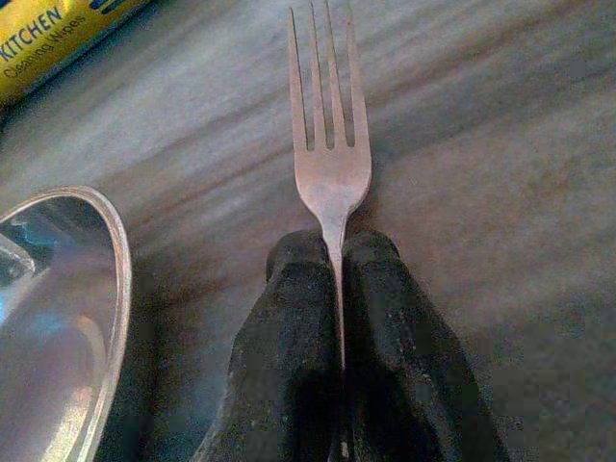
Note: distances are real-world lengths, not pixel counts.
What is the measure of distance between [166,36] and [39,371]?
0.200 metres

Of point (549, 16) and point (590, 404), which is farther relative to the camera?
point (549, 16)

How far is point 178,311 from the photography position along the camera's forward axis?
0.123 metres

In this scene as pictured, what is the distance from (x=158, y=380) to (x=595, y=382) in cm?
10.5

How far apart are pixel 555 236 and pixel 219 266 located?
0.091 meters

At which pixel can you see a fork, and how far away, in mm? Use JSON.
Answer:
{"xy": [333, 177], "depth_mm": 120}

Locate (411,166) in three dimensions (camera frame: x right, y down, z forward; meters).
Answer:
(0.028, -0.016, 0.108)

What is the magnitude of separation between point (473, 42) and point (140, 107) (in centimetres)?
17.1

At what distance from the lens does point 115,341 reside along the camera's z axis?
8.9 cm

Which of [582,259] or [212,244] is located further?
[212,244]

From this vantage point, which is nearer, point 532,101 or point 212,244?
point 532,101

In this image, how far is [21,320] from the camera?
0.156 meters

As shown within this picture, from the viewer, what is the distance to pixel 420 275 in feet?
0.296

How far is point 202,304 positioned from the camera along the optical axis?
11.9cm

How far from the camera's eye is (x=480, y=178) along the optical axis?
9.7 centimetres

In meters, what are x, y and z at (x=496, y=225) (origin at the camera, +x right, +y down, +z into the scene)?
(0.043, 0.000, 0.089)

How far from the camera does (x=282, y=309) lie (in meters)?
0.065

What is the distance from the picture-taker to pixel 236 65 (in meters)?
0.183
